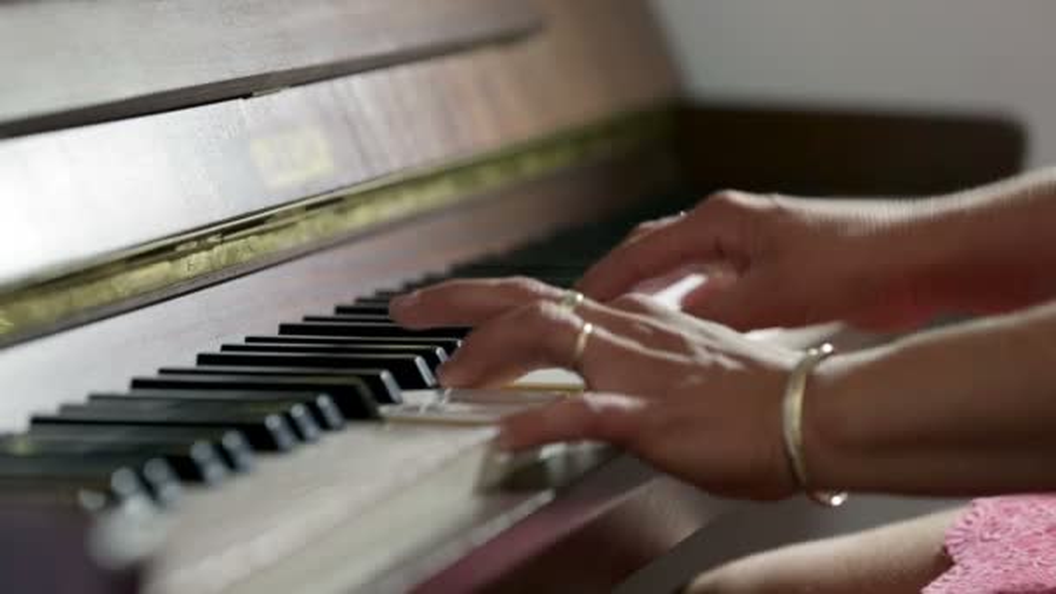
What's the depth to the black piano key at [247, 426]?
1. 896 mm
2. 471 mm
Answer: 1
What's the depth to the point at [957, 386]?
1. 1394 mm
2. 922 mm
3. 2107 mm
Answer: 2
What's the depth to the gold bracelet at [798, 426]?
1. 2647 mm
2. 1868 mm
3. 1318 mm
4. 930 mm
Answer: 4
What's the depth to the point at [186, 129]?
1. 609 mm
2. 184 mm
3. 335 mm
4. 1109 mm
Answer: 4
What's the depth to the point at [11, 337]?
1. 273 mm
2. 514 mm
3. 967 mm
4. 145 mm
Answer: 3
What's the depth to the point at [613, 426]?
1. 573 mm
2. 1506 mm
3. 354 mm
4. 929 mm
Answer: 4
